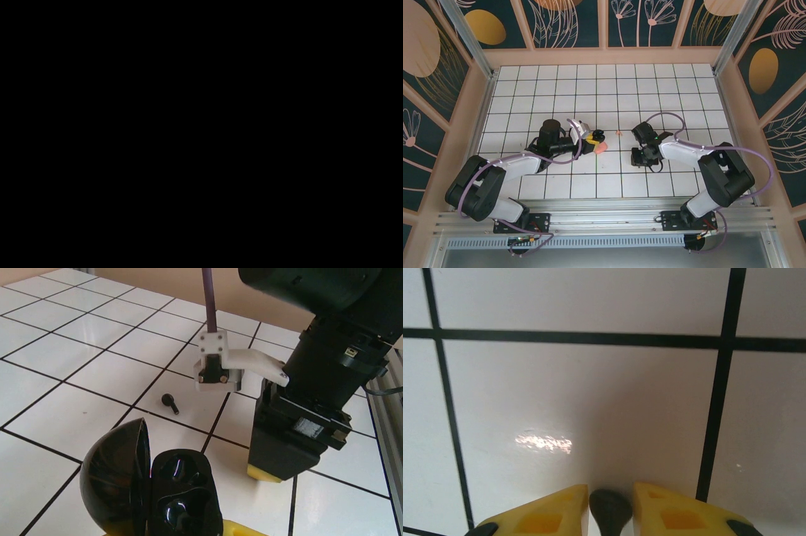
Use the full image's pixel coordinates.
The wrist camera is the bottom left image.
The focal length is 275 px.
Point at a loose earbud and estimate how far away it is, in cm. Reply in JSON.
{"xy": [169, 401], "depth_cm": 33.9}
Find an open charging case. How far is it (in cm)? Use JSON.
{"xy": [182, 503], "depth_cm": 7.9}
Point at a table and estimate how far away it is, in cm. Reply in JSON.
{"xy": [42, 379], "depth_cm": 34.8}
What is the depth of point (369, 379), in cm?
20.3
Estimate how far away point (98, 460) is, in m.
0.071
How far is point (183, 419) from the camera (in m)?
0.329
